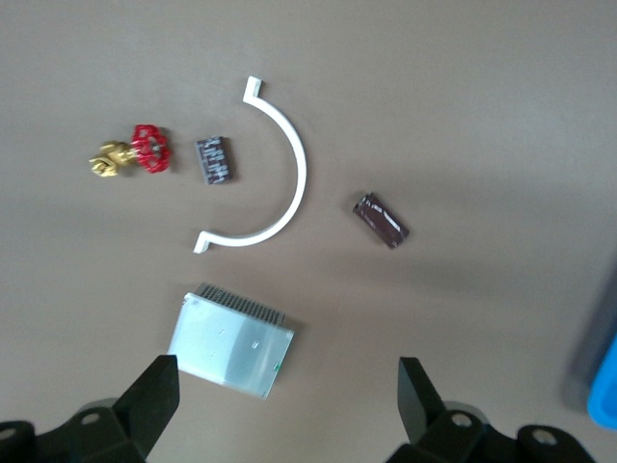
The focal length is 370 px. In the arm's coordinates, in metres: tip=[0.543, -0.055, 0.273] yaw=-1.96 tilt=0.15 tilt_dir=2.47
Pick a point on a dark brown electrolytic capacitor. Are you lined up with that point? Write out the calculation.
Dark brown electrolytic capacitor: pixel (369, 207)
Spot straight below the gripper: (312, 233)
Error right in the image ≈ 0.064 m
Error up in the image ≈ 0.032 m
Image right, in the arm's axes = (cos(yaw), sin(yaw)) = (cos(-1.96), sin(-1.96)) = (-0.379, -0.925)
Image up, in the arm's axes = (-sin(yaw), cos(yaw)) = (0.925, -0.379)
Move = error right * image right + error up * image up = 0.064 * (-0.379, -0.925) + 0.032 * (0.925, -0.379) = (0.005, -0.071) m
New position = tip + move = (0.543, -0.055) + (0.005, -0.071) = (0.548, -0.126) m
Length of the move = sqrt(0.005^2 + (-0.071)^2) = 0.071 m
Lined up (within 0.02 m)? 0.071 >= 0.02, so no
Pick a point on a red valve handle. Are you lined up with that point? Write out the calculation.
Red valve handle: pixel (148, 142)
Spot straight below the gripper: (312, 233)
Error right in the image ≈ -0.162 m
Error up in the image ≈ 0.105 m
Image right, in the arm's axes = (cos(yaw), sin(yaw)) = (cos(-1.96), sin(-1.96)) = (-0.379, -0.925)
Image up, in the arm's axes = (-sin(yaw), cos(yaw)) = (0.925, -0.379)
Move = error right * image right + error up * image up = -0.162 * (-0.379, -0.925) + 0.105 * (0.925, -0.379) = (0.159, 0.110) m
New position = tip + move = (0.543, -0.055) + (0.159, 0.110) = (0.702, 0.055) m
Length of the move = sqrt(0.159^2 + 0.110^2) = 0.193 m
Lined up (within 0.02 m)? 0.193 >= 0.02, so no
